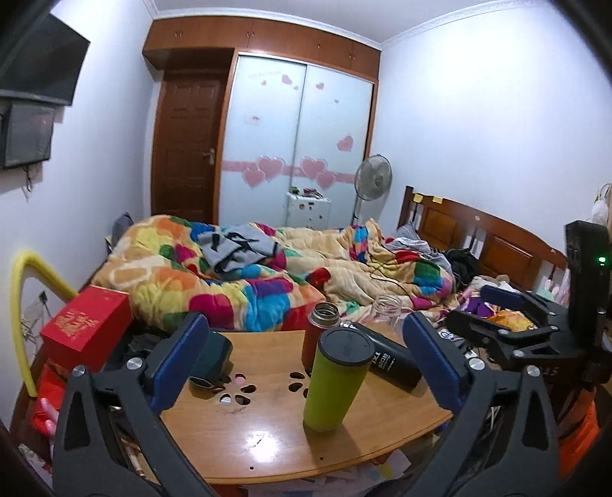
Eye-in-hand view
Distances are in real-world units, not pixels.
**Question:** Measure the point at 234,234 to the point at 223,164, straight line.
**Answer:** 4.5 feet.

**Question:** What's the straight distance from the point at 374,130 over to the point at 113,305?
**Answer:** 8.8 feet.

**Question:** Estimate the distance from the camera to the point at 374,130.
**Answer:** 7.6 feet.

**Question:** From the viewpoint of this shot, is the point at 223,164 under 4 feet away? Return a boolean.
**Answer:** False

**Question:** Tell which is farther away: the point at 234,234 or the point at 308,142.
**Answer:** The point at 308,142.

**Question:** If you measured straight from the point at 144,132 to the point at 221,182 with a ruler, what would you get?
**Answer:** 4.3 feet.

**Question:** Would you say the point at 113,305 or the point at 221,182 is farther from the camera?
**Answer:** The point at 221,182.

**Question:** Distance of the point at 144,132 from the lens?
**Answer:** 6.7 feet.

